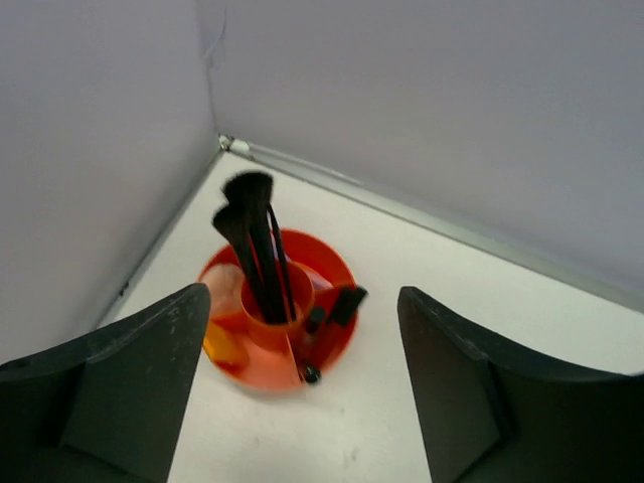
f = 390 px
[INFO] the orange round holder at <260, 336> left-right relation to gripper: Left
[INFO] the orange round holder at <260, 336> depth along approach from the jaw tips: 79 mm
